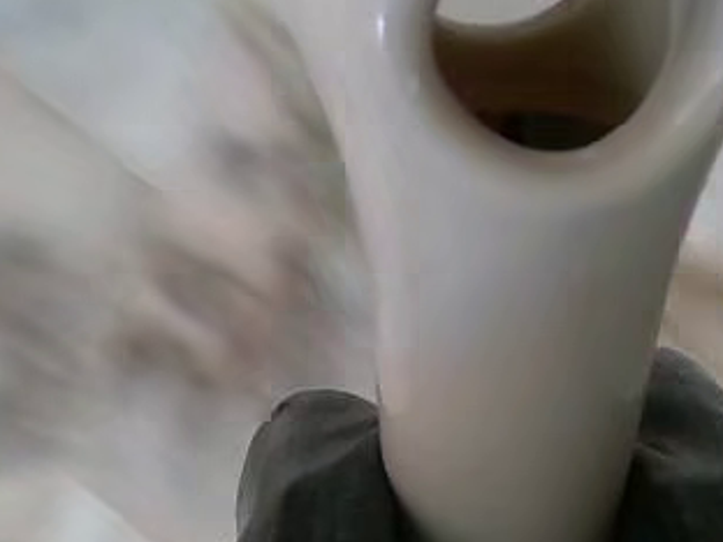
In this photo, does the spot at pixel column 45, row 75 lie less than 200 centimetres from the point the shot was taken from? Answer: yes
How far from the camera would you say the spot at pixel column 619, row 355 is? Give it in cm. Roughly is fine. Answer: It's 7 centimetres away.
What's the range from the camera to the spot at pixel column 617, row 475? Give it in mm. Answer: That's 75 millimetres.
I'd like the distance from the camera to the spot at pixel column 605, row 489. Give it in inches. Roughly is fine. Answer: Estimated at 3 inches.
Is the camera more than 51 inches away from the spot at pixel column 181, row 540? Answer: no
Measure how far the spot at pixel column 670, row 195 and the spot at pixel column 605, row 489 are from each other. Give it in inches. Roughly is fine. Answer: Approximately 1 inch.
